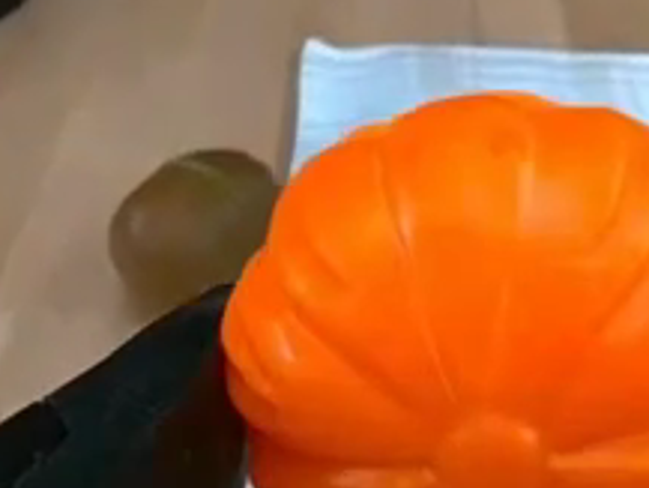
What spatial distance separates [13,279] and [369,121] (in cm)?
16.4

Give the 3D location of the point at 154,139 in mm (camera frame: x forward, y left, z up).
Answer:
(426, 73, 46)

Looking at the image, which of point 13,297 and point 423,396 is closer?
point 423,396

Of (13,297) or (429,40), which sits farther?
(429,40)

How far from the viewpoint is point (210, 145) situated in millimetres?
422

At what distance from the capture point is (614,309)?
0.078 meters

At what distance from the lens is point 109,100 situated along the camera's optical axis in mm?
448

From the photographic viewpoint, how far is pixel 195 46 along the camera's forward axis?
1.582 feet

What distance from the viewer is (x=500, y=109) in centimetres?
8.9

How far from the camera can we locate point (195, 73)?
463 mm

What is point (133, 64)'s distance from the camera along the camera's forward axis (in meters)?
0.470

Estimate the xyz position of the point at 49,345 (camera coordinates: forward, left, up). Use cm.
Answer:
(33.8, 9.2, -3.4)

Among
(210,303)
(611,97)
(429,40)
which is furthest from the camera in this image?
(429,40)

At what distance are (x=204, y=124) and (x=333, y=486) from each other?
359 mm

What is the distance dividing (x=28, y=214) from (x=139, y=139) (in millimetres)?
61

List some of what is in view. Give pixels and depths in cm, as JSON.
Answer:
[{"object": "orange pumpkin", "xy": [503, 396], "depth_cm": 8.0}]

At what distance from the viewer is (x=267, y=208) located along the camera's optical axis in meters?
0.338
